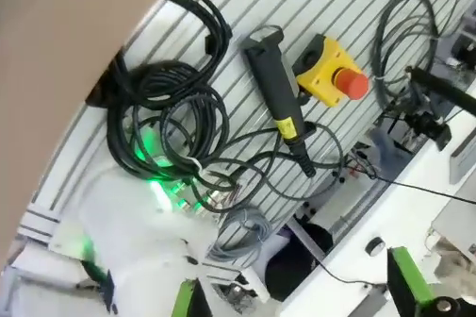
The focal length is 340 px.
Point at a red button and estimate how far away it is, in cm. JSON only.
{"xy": [352, 82], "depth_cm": 45.0}
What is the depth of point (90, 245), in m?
0.451
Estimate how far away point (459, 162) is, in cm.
78.8
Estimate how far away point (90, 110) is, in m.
0.354
